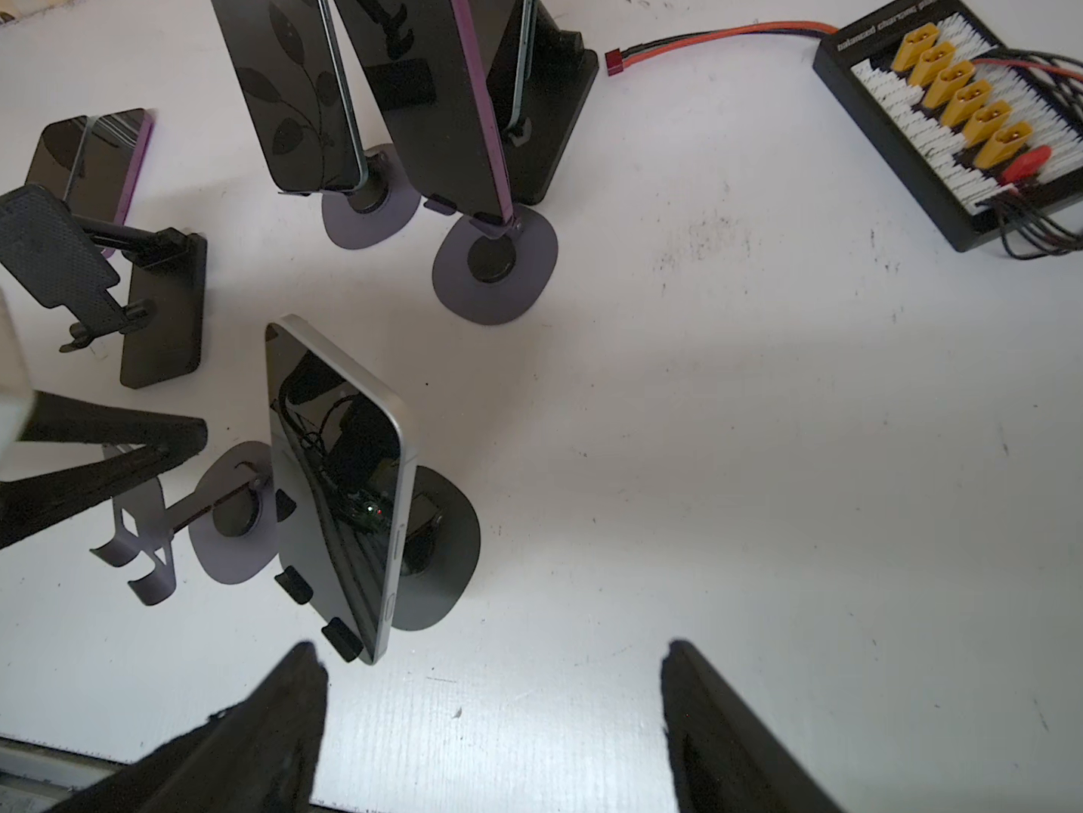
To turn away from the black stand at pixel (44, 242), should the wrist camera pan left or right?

Right.

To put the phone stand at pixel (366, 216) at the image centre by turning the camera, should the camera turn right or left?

Left.

